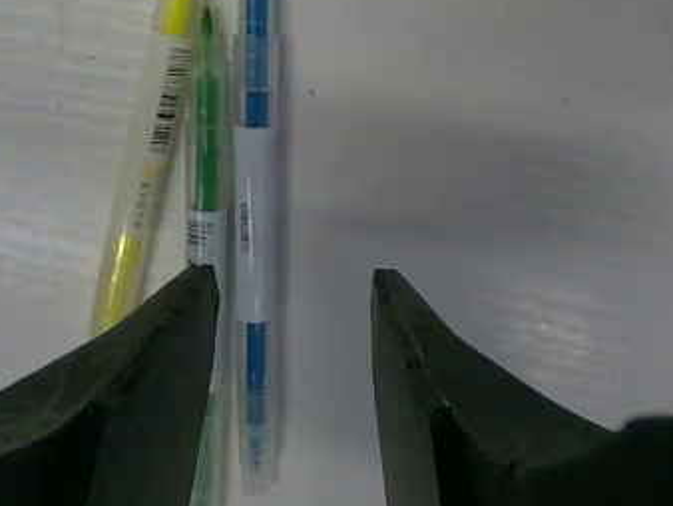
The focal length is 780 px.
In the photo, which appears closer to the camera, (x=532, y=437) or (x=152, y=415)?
(x=532, y=437)

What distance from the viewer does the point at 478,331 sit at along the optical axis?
0.202m

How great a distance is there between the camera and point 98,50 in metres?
0.174

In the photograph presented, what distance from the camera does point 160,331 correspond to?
10.9cm

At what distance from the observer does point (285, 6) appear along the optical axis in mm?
171

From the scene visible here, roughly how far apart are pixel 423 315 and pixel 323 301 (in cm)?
8.2

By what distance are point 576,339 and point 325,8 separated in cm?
10.5

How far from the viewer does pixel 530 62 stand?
0.176 meters

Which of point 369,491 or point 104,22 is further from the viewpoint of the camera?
point 369,491

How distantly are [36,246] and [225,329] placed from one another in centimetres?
5.1

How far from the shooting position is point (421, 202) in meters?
0.189

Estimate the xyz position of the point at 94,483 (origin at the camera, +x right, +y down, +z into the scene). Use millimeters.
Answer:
(-22, 21, 74)

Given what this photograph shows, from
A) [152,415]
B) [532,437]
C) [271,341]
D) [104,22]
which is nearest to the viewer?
[532,437]

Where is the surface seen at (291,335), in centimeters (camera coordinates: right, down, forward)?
(-1.1, 2.1, 20.2)

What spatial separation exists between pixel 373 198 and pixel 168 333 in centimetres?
8.9

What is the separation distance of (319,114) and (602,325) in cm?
9.0

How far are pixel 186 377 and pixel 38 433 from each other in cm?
5.0

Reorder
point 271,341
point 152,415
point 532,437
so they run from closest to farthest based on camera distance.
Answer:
point 532,437 → point 152,415 → point 271,341

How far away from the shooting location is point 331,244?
19.3 cm

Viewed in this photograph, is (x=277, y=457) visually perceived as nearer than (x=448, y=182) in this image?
No

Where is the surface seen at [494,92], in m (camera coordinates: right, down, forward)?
(0.037, -0.037, 0.179)

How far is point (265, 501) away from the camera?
22.1cm

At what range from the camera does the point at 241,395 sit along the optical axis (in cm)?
20.6
